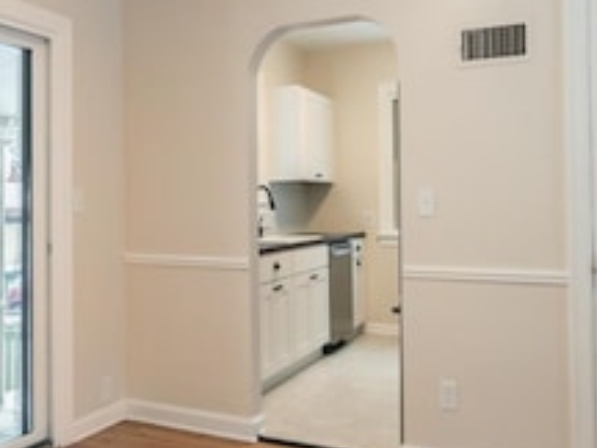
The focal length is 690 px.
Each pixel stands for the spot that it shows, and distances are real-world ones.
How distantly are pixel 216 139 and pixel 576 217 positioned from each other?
1781mm

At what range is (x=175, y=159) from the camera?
382 cm

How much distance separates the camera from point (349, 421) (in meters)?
3.99

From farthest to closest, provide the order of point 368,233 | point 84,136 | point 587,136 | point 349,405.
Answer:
1. point 368,233
2. point 349,405
3. point 84,136
4. point 587,136

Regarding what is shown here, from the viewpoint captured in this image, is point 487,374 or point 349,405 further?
point 349,405

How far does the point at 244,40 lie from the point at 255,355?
1675 mm

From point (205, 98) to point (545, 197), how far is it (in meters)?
1.77

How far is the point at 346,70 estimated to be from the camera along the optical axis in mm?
6695

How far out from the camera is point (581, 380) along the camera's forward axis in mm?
3038

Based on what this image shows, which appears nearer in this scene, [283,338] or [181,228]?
[181,228]

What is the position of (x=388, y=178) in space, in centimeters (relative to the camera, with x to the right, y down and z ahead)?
(78, -43, 652)

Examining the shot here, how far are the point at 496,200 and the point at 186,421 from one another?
201 cm

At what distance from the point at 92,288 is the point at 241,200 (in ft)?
3.12

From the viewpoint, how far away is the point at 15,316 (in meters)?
3.31

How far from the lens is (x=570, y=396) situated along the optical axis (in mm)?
3063

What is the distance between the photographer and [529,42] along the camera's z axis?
309 centimetres

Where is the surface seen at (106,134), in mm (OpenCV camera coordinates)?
(-1096, -506, 3791)

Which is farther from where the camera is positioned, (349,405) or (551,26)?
(349,405)

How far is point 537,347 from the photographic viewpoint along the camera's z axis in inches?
123

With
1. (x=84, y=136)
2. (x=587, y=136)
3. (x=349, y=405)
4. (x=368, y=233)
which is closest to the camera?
(x=587, y=136)

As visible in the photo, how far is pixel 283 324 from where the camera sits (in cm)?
473

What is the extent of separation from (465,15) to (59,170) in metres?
2.08

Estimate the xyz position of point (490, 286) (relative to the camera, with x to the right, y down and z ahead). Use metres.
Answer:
(0.82, 0.27, 3.19)
